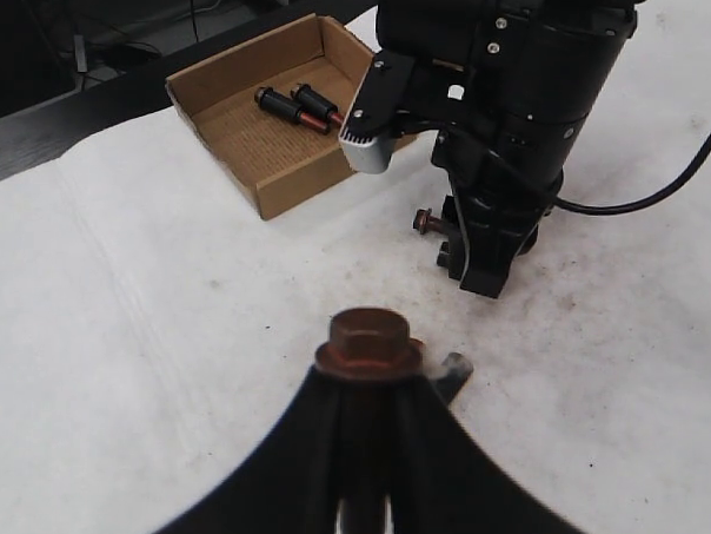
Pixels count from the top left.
Looking through the camera, the rusty bolt at (367,337) is about 10 cm away.
The camera sees the cardboard box at (213,85) at a depth of 51 cm.
Seen from the camera, of the point at (531,35) and the point at (688,107) the further one is the point at (688,107).
Measured point to point, the rusty bolt at (367,337) and the cardboard box at (213,85) are 46 cm apart.
The estimated distance from the point at (531,35) to the point at (496,443) is 22 cm.
The point at (236,439) sits 35 cm from the camera.
